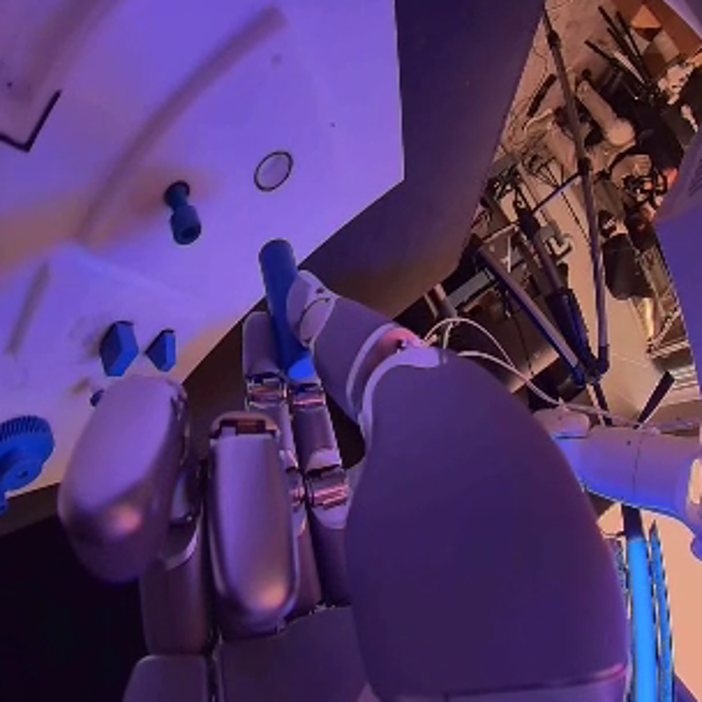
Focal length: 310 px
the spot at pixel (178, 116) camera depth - 10.2 centimetres
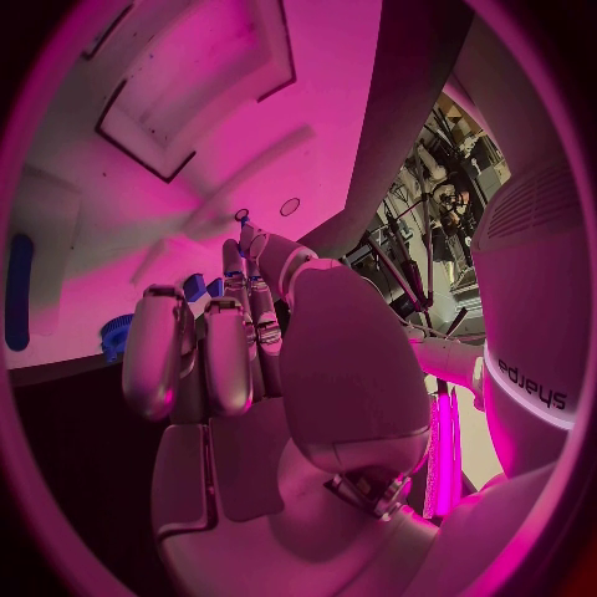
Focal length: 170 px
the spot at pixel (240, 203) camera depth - 11.7 centimetres
